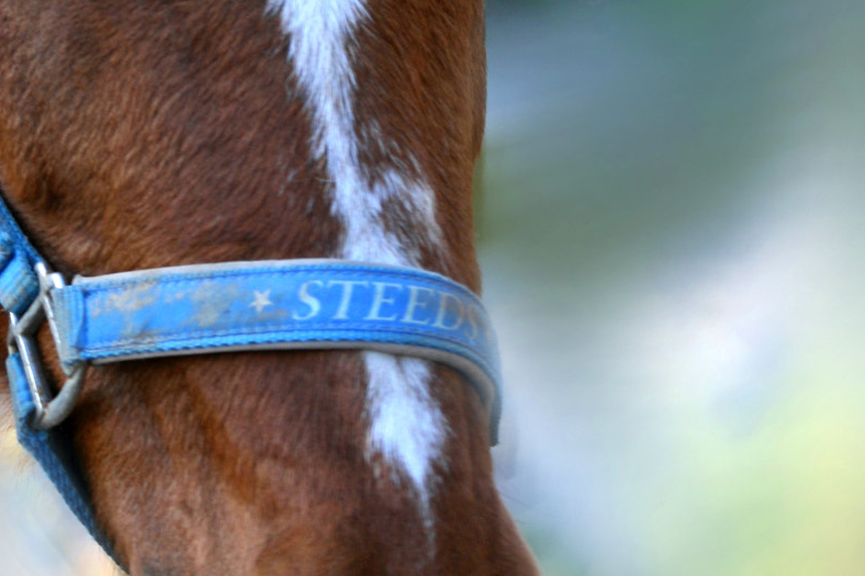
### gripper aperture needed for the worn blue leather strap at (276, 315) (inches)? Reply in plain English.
I'd estimate 1.1 in.

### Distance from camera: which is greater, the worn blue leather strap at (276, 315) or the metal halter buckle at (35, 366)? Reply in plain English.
The farther one is the metal halter buckle.

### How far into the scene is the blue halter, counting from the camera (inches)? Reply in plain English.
The depth is 23.7 in.

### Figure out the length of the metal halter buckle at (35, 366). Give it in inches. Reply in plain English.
Roughly 2.6 in.

